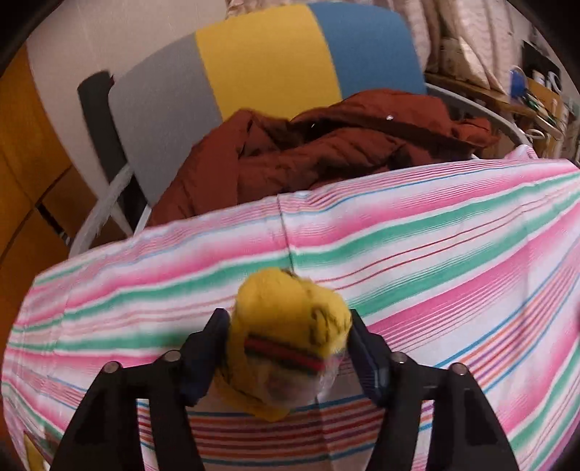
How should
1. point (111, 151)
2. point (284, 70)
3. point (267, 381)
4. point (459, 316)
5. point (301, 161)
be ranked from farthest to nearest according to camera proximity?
point (111, 151) → point (284, 70) → point (301, 161) → point (459, 316) → point (267, 381)

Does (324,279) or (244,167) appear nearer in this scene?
(324,279)

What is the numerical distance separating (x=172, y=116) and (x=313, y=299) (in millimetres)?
733

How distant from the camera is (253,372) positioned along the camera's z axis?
8.0 centimetres

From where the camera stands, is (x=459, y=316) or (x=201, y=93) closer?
(x=459, y=316)

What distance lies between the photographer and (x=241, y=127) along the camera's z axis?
307mm

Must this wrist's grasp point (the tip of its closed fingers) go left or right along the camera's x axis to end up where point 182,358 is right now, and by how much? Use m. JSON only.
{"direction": "left", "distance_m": 0.037}

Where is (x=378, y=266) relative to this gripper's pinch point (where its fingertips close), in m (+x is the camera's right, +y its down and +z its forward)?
(0.062, -0.026, 0.007)

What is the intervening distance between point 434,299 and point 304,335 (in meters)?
0.091

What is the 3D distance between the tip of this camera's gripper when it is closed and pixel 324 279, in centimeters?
3.4

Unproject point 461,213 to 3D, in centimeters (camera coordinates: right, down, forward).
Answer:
(15.1, -3.4, 14.5)

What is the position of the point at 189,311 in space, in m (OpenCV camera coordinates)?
(-0.069, 0.042, 0.147)

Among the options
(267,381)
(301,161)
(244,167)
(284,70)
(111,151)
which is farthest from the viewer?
(111,151)

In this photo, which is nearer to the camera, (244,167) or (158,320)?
(158,320)

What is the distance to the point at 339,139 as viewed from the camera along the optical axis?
0.274 m

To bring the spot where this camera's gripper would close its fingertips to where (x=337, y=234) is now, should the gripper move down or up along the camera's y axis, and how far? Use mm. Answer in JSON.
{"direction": "up", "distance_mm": 49}

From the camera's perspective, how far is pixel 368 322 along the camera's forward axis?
0.119 metres

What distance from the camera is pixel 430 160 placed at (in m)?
0.266

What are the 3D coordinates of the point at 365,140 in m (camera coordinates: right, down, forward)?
(0.116, -0.161, 0.275)

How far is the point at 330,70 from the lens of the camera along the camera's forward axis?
0.502m

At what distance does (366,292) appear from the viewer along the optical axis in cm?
13.0

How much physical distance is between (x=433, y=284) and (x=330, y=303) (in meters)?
0.083

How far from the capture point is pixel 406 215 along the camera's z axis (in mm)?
158

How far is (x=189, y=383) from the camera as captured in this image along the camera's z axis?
0.062 meters

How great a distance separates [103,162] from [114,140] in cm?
11.0

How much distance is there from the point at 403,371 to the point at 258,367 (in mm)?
55

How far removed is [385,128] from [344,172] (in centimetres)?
10.6
